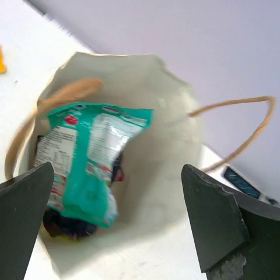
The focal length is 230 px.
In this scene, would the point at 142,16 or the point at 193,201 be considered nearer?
the point at 193,201

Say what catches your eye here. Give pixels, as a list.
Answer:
- string handle (231, 122)

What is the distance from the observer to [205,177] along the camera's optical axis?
120 millimetres

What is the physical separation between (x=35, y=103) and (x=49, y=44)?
0.152 m

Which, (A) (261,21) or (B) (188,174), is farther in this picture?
(A) (261,21)

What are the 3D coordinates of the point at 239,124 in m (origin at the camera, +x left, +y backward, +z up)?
(-0.195, -0.460, 0.030)

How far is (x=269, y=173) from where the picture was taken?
0.519 metres

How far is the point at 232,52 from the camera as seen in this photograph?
36.0cm

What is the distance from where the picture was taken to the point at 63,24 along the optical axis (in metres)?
0.537

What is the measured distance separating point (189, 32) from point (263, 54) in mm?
116

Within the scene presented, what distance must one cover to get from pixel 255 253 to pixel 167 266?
42.9cm

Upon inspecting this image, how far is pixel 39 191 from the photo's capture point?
12.4cm

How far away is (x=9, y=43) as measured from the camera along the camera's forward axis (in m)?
0.482

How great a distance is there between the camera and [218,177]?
54.6cm

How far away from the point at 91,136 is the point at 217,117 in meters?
0.323

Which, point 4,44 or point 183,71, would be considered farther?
point 4,44

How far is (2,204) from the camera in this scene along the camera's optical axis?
86mm

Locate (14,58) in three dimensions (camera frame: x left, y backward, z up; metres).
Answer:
(0.269, -0.476, 0.175)
